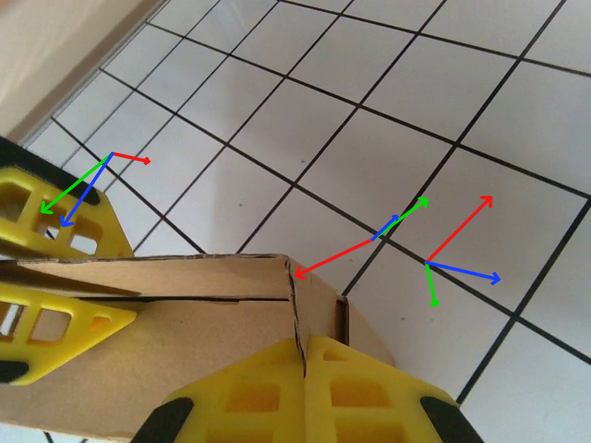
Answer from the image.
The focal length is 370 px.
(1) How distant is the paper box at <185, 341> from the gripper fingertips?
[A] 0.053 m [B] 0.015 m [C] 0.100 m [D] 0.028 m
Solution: A
